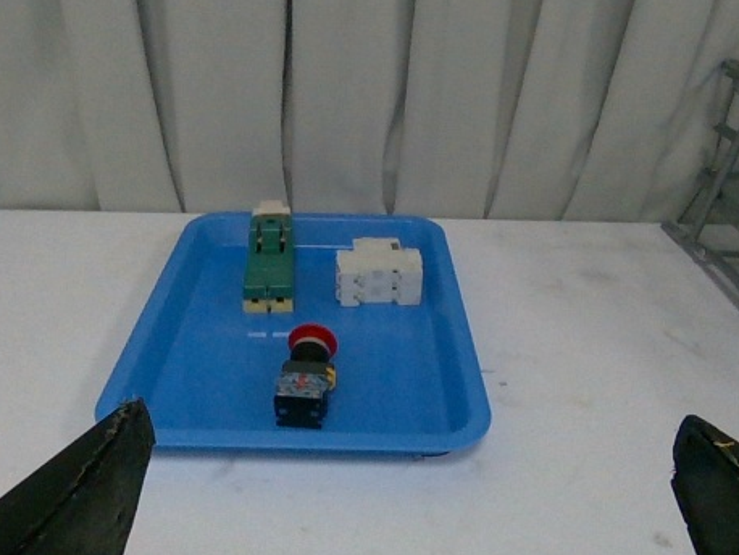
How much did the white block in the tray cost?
Can't tell from the photo.
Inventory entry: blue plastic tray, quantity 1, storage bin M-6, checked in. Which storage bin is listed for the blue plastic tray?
The blue plastic tray is listed under storage bin M-6.
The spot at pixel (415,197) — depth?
about 72.4 cm
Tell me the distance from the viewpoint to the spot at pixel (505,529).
about 39.6 cm
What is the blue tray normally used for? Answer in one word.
Holding
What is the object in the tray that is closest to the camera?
It is a push-button switch with a red mushroom-shaped head and a black body.
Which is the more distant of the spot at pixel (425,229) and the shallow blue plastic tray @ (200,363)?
the spot at pixel (425,229)
